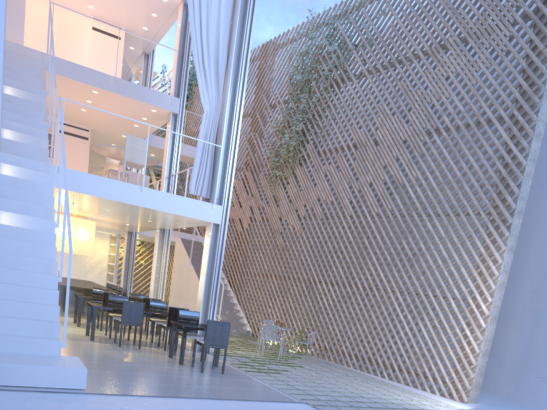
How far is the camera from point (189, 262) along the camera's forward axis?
27.2ft

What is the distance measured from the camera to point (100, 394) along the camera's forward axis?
8.91 ft

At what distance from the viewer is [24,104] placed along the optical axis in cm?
545

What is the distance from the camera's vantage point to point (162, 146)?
29.3 feet

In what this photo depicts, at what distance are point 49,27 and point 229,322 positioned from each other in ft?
13.1

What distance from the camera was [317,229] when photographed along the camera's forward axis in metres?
6.69

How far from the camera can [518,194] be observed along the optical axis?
4622 mm

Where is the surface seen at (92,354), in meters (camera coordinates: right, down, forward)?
(-1.42, 1.10, 3.91)

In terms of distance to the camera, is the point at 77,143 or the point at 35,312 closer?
the point at 35,312

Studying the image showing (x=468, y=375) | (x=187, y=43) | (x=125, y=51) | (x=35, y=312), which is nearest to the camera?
(x=35, y=312)

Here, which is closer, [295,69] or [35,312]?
[35,312]

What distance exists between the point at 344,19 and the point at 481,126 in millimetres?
2741

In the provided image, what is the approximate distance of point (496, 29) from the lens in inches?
206

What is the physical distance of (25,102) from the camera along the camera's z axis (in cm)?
546

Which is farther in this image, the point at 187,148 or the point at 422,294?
the point at 187,148

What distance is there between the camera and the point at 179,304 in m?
8.36

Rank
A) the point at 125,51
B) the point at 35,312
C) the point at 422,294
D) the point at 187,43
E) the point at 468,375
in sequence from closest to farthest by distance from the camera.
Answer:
the point at 35,312, the point at 468,375, the point at 422,294, the point at 187,43, the point at 125,51

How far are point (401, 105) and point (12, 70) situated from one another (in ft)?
12.6

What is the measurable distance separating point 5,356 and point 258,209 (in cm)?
541

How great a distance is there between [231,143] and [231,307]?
10.8ft

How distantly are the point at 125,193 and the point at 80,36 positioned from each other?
3.85 metres

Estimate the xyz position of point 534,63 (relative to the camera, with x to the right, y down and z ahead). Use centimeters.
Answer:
(215, -108, 492)

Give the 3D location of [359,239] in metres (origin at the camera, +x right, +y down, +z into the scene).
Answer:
(0.96, 0.37, 6.01)
